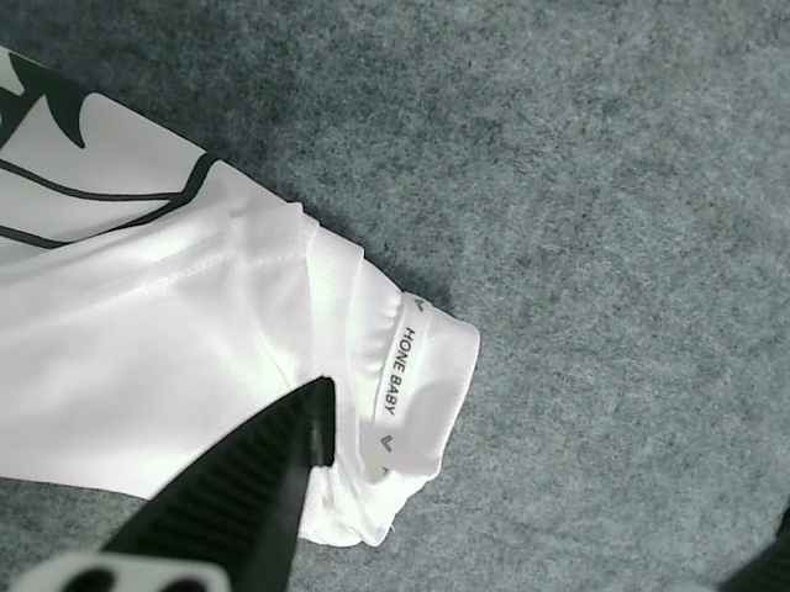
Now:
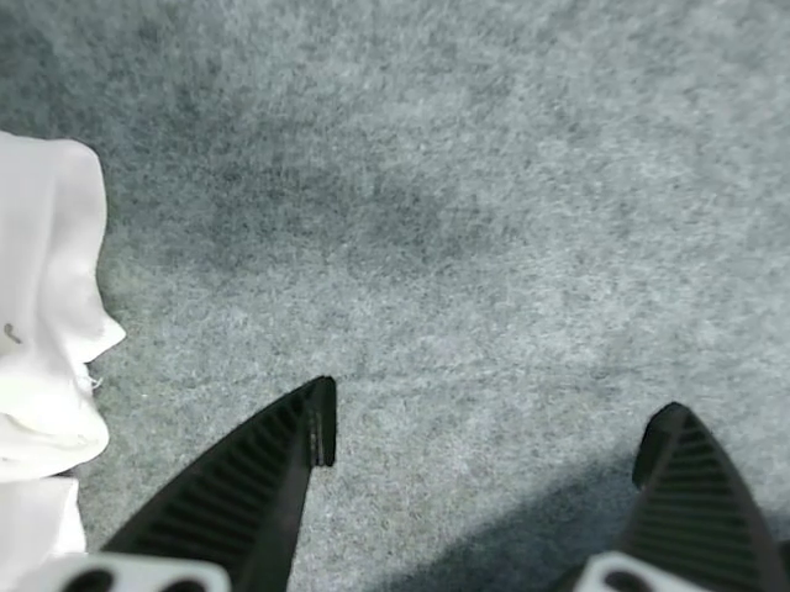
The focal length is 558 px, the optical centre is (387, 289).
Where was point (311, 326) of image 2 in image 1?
[535, 485]
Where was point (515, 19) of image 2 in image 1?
[739, 335]
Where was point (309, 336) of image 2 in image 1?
[530, 492]
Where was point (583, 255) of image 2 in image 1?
[723, 496]
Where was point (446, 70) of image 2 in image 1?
[689, 350]
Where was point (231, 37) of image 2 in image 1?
[572, 284]
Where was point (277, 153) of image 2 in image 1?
[567, 363]
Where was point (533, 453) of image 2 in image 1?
out of view
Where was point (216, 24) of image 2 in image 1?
[567, 273]
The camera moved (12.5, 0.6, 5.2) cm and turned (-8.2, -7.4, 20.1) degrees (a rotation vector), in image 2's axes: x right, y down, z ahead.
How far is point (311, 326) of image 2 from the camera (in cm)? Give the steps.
In image 1: (535, 485)
Lens distortion: small
Corrected for the turn = (535, 485) rotated by (8.2, 7.4, -20.1) degrees = (654, 332)
Disparity in x = 654 - 311 = 343 px
Pixels from centre = 654 - 387 = 267 px
Depth = (focal length * move right - pixels from centre * move ahead) / disparity = (558 * 12.5 - 267 * 5.2) / 343 = (6975 - 1388.4) / 343 = 5586.6 / 343 = 16.3 cm
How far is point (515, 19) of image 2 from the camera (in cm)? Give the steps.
In image 1: (739, 335)
Lens distortion: small
Corrected for the turn = (739, 335) rotated by (8.2, 7.4, -20.1) degrees = (833, 106)
Disparity in x = 833 - 515 = 318 px
Pixels from centre = 833 - 387 = 446 px
Depth = (focal length * move right - pixels from centre * move ahead) / disparity = (558 * 12.5 - 446 * 5.2) / 318 = (6975 - 2319.2) / 318 = 4655.8 / 318 = 14.6 cm
